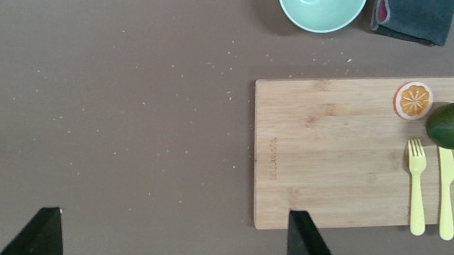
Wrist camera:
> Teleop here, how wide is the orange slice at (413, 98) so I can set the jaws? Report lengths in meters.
0.057m
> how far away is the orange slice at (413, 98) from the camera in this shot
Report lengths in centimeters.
56.7cm
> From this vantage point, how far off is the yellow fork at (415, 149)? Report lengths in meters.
0.577m
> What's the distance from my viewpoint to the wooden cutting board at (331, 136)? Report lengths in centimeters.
57.9cm
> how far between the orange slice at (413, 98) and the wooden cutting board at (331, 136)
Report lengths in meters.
0.132m
